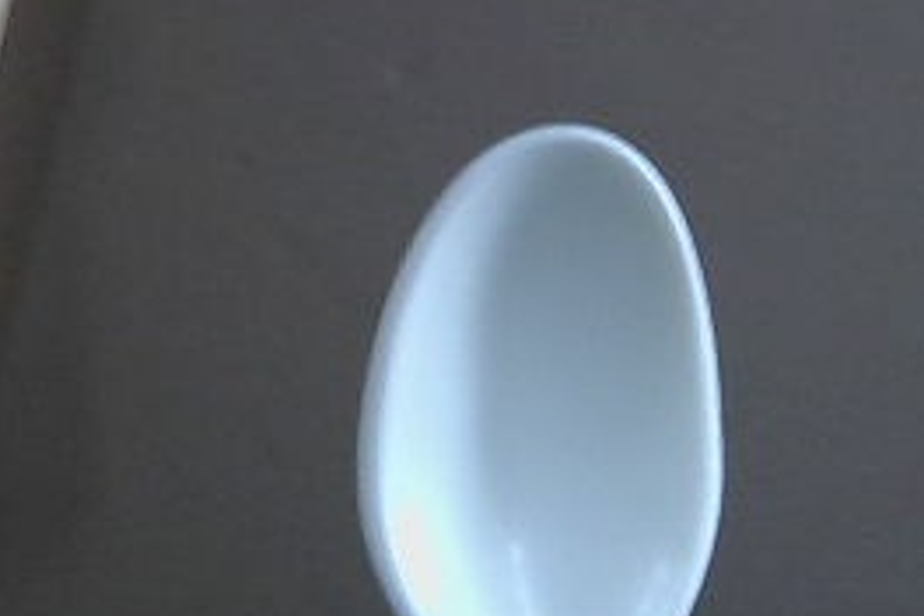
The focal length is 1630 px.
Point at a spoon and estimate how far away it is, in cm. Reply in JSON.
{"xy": [537, 449], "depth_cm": 15.9}
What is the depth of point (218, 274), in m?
0.277
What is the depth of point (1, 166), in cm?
27.0
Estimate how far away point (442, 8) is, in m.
0.276
